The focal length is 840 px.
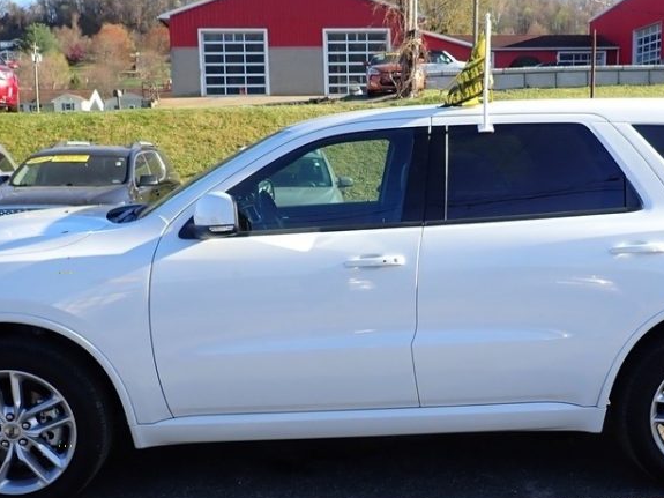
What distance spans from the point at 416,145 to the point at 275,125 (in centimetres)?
1539

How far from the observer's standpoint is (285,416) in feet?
12.7

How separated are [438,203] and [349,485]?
1.46 m

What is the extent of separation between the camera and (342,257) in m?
3.80

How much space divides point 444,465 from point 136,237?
76.5 inches

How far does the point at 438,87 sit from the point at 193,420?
23.6 metres

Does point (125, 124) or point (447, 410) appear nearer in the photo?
point (447, 410)

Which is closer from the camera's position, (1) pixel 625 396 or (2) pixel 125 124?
(1) pixel 625 396

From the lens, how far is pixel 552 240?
3803 millimetres

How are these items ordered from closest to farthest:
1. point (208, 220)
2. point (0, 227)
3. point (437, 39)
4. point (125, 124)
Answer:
1. point (208, 220)
2. point (0, 227)
3. point (125, 124)
4. point (437, 39)

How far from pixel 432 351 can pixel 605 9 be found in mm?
59184

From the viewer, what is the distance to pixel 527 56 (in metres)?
54.7

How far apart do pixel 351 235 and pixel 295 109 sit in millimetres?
16950

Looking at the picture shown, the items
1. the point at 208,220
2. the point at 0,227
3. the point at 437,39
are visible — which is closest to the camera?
the point at 208,220

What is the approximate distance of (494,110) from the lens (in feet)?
13.5

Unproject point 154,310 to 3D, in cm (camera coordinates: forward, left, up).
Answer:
(380, 79, -27)

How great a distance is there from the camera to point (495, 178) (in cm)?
398

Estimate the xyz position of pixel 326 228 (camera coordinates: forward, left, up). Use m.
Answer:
(3.92, 0.03, 0.10)

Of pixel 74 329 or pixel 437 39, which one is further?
pixel 437 39

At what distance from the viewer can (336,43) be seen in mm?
40073

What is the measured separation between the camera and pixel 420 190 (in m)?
3.97

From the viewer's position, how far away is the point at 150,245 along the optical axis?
3870 millimetres

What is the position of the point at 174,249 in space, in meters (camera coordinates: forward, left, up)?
(3.85, 0.70, 0.00)
